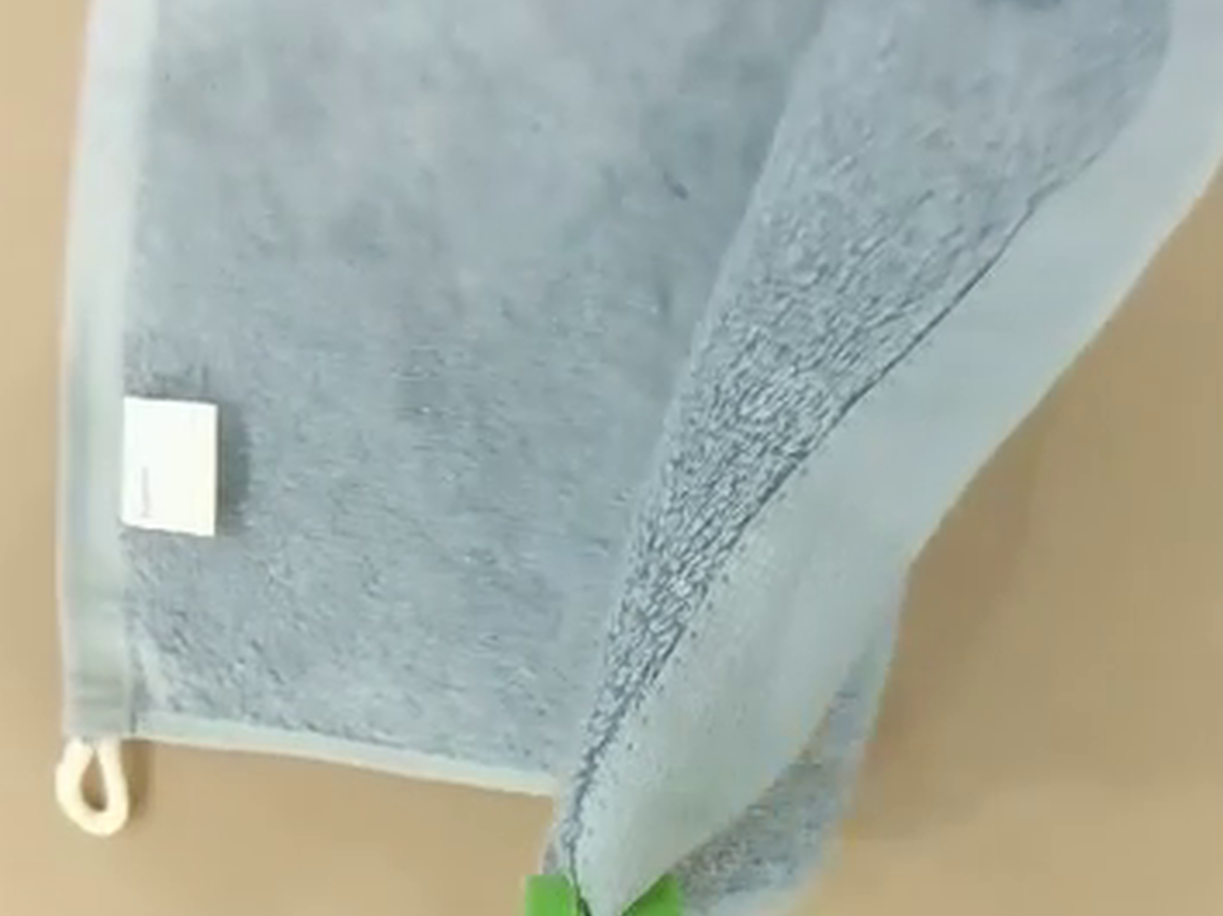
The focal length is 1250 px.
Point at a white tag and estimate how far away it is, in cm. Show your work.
Position in the image: (177, 461)
Opposite edges: (171, 399), (171, 530)
Size in the image = 530 - 399 = 131 px
Real size ~ 3.2 cm
Distance = focal length * real size / size in the image = 1250 * 3.2 / 131 = 30.5 cm
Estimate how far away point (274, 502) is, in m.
0.285
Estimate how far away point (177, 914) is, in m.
0.323
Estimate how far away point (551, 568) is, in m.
0.275
